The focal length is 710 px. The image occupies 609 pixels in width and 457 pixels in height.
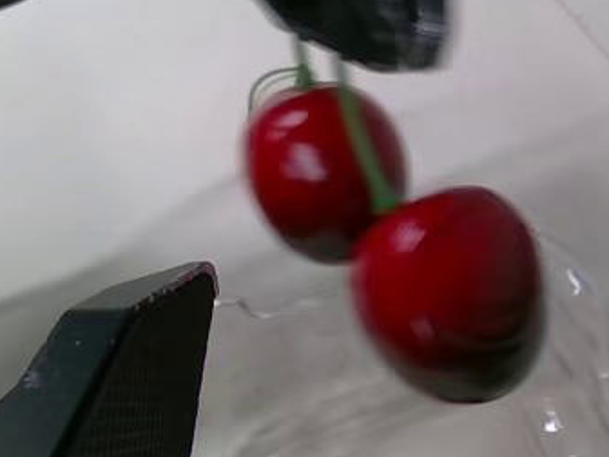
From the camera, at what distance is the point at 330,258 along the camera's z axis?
111mm

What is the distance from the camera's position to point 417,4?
7.0 centimetres

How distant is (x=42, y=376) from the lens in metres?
0.070

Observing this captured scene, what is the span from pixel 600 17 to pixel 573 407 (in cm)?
21.0

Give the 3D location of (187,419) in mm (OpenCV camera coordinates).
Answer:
(-14, 23, 90)

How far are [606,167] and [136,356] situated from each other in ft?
0.889

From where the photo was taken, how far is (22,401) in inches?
2.67

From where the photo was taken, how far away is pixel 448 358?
0.082 m

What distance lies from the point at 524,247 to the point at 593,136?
25.1cm

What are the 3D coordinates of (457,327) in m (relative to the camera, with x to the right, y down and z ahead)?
(0.018, 0.012, 0.082)

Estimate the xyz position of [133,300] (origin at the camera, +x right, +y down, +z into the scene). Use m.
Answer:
(-0.019, 0.008, 0.082)

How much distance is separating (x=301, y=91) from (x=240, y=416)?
18.5 cm

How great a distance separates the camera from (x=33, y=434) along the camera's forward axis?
0.210ft

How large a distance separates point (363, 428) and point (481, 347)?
0.604 ft

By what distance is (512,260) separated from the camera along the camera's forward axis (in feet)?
0.276

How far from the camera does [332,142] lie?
4.05 inches

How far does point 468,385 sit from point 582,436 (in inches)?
7.04

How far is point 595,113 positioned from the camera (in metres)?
0.316

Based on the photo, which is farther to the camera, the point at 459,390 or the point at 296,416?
the point at 296,416
